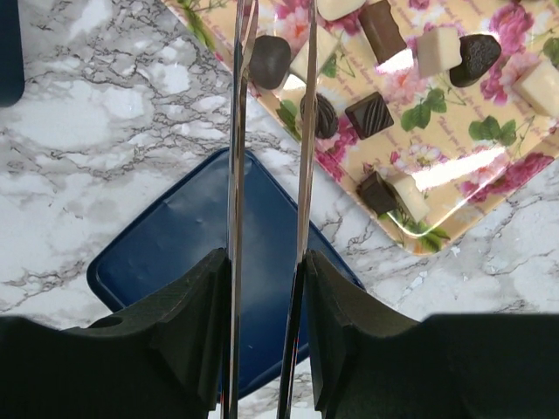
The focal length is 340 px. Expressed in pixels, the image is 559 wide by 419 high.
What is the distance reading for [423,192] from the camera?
0.268 m

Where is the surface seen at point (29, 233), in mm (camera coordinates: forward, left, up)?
(297, 222, -18)

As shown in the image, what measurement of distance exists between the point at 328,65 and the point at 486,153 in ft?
0.446

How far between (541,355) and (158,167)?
279 mm

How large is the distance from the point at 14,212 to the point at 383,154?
12.36 inches

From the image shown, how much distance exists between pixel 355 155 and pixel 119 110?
0.187 meters

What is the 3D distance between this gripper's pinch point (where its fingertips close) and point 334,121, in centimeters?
13.4

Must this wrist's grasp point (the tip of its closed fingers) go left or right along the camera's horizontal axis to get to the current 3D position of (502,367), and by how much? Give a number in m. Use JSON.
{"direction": "right", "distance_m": 0.027}

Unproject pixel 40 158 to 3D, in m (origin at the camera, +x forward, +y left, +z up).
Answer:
(0.278, 0.199, 0.045)

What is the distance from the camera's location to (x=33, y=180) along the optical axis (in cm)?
28.4

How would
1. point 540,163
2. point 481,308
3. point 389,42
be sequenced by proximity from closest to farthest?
point 389,42 → point 540,163 → point 481,308

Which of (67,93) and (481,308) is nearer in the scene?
(67,93)

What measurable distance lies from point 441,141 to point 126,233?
0.866 feet

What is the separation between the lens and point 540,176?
26.4 cm

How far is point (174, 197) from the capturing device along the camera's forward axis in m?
0.281

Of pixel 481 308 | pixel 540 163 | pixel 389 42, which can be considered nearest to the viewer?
pixel 389 42

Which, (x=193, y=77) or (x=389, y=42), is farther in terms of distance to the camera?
(x=193, y=77)

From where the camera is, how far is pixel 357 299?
8.9 cm

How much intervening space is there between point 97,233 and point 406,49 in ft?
0.938

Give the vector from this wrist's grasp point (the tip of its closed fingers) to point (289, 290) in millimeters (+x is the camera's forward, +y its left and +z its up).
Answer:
(150, -13, -48)

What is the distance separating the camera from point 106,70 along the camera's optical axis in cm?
25.8

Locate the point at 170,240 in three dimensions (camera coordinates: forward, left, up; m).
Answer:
(0.292, 0.095, -0.023)

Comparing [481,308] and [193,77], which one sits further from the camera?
[481,308]

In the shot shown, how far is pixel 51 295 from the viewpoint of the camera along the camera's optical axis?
1.029ft

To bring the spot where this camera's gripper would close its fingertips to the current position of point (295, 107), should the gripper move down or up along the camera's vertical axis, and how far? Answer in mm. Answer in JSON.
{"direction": "up", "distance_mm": 98}

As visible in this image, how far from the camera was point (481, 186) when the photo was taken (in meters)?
0.265

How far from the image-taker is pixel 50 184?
0.284 m
